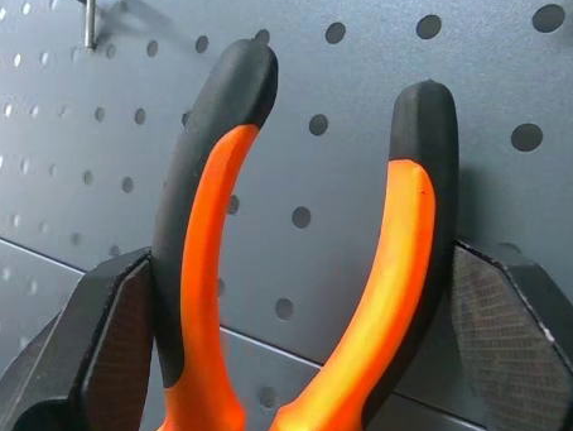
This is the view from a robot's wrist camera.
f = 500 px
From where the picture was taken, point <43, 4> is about 21.5 cm away.
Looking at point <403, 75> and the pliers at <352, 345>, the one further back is point <403, 75>.
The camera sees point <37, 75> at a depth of 21.3 cm.
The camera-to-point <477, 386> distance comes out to 8.7 cm.
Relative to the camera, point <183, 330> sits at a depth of 8.4 cm.
